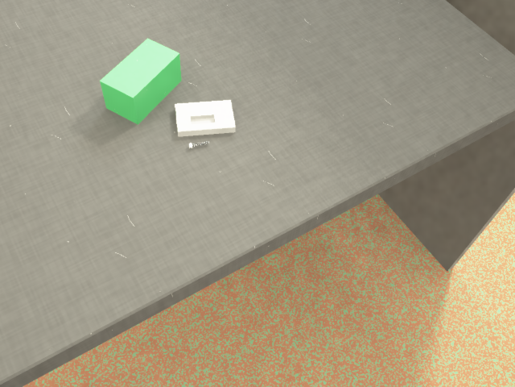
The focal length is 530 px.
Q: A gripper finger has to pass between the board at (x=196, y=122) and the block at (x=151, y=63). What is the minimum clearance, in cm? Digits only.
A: 2
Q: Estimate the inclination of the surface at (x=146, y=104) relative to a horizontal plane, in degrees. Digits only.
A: 90
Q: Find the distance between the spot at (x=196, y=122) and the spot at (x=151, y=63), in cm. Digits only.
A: 8
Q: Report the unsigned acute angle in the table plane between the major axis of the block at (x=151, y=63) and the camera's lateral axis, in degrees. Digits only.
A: 59
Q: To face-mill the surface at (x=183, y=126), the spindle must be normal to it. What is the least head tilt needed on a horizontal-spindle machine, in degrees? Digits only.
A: 90
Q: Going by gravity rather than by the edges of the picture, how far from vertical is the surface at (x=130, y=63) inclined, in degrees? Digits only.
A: 90
